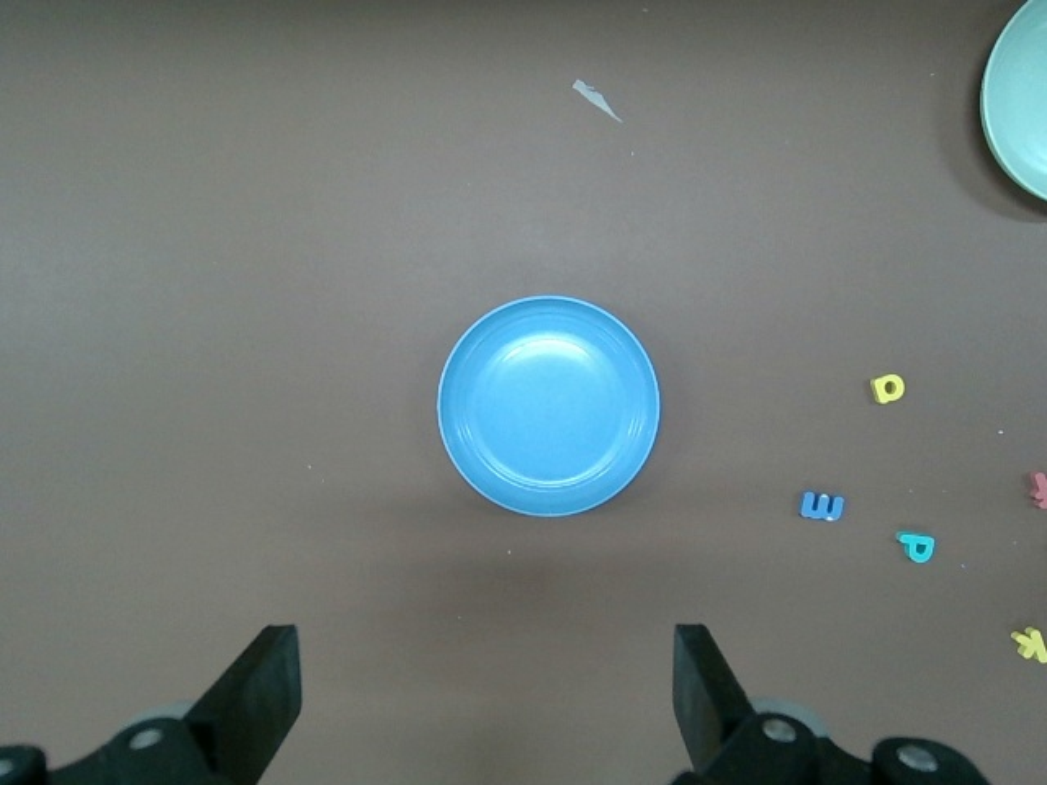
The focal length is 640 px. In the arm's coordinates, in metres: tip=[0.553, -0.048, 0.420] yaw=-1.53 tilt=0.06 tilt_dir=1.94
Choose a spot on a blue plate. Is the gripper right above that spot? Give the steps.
Blue plate: pixel (547, 399)
Where the gripper would land: (542, 418)
Offset right in the picture ≈ 0.005 m
Offset up in the picture ≈ 0.017 m
Picture right, in the arm's axes = (cos(yaw), sin(yaw)) = (cos(-1.53), sin(-1.53)) = (0.041, -0.999)
Picture up, in the arm's axes = (-sin(yaw), cos(yaw)) = (0.999, 0.041)
Move = offset right * picture right + offset up * picture up = 0.005 * (0.041, -0.999) + 0.017 * (0.999, 0.041) = (0.017, -0.004) m
New position = tip + move = (0.553, -0.048) + (0.017, -0.004) = (0.570, -0.052) m
Distance to move = sqrt(0.017^2 + (-0.004)^2) = 0.017 m
Lined up (within 0.02 m)? 0.017 < 0.02, so yes
